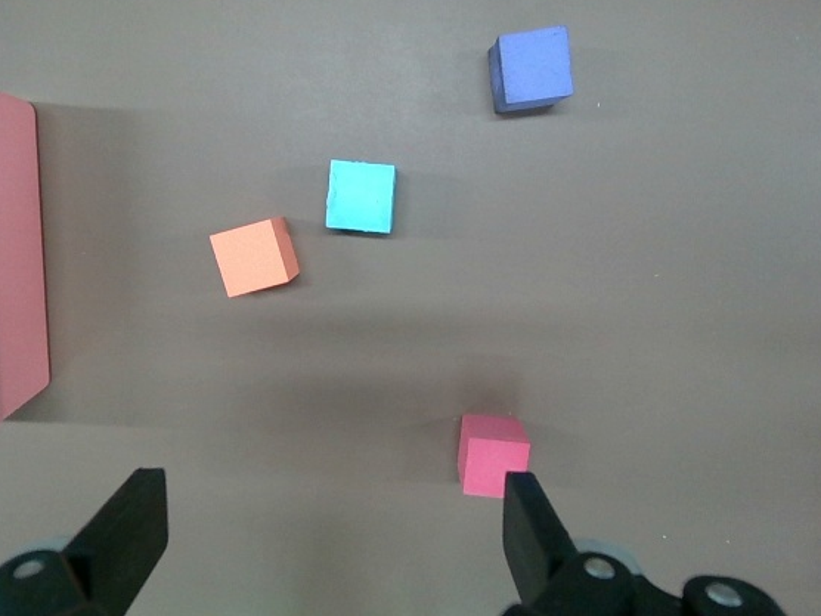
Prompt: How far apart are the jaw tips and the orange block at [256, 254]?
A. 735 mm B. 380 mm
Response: B

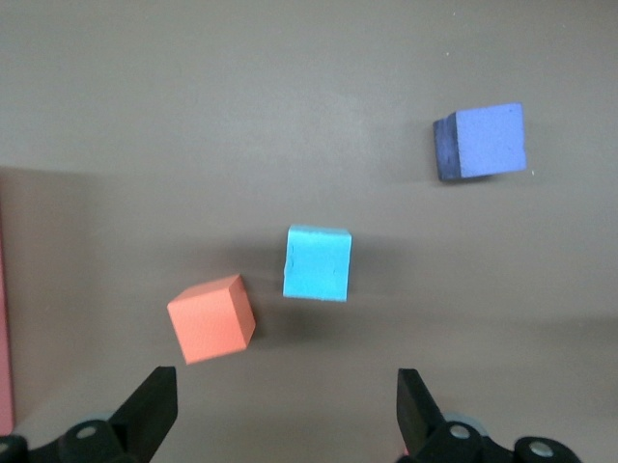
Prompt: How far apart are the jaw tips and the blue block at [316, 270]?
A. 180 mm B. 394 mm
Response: A

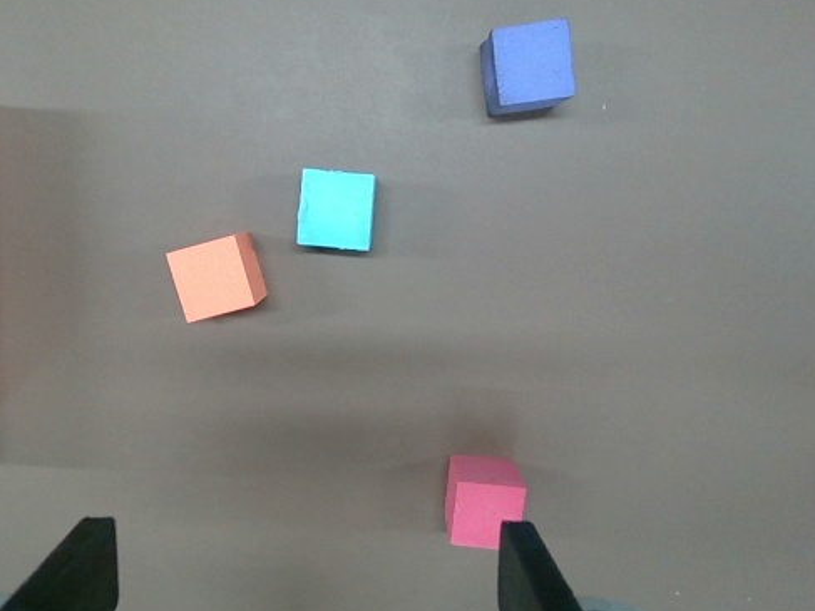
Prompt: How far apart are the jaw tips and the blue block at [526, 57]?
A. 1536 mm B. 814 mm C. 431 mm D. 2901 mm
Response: C

